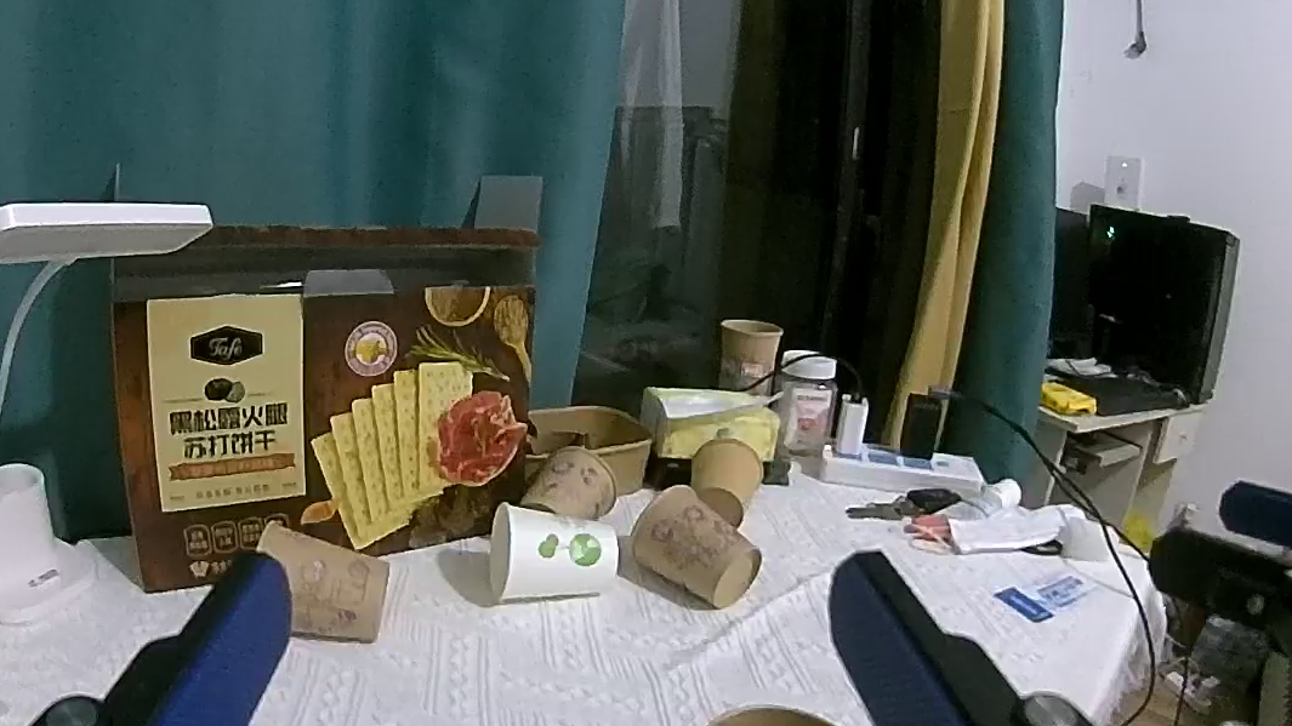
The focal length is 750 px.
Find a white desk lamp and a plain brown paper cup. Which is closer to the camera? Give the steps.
White desk lamp: at (9, 564), depth ≈ 41.1 cm
Plain brown paper cup: at (575, 487), depth ≈ 61.1 cm
Depths: 41.1 < 61.1
Closer to the camera: white desk lamp
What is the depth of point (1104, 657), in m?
0.44
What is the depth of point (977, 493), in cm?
71.4
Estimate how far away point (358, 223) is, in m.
0.67
